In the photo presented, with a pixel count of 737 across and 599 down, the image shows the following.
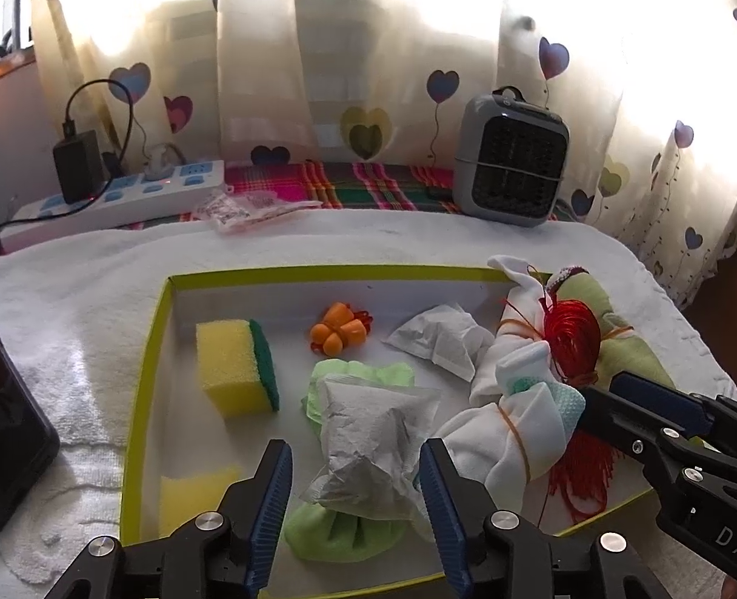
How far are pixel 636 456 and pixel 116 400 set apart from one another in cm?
22.8

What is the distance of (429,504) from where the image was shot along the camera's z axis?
9.5 centimetres

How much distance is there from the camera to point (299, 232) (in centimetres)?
28.4

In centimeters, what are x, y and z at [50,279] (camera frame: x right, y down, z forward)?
(-24.2, -2.6, 20.9)

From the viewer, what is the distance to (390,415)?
0.13 metres

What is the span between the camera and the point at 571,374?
0.16 metres

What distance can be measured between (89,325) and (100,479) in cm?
9.8

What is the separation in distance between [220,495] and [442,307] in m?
0.15

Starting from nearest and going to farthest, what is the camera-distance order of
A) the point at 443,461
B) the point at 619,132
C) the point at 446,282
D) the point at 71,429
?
the point at 443,461 < the point at 71,429 < the point at 446,282 < the point at 619,132

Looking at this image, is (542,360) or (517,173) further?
(517,173)

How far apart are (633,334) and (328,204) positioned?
11.16 inches

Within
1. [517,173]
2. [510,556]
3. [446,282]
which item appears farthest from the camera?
[517,173]

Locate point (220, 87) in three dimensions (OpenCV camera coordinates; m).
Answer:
(-0.149, -0.229, 0.325)

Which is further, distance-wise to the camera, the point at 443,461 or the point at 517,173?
the point at 517,173

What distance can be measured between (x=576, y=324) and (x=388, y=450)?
0.11 m

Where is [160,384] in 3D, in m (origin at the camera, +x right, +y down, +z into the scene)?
(-0.090, 0.034, 0.141)

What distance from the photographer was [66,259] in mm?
227

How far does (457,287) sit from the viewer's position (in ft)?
0.71

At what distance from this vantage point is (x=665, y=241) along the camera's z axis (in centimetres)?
66.0

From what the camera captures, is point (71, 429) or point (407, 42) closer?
point (71, 429)

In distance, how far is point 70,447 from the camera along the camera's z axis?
0.13m

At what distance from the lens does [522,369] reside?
0.442ft

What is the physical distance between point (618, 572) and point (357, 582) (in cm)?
9.4
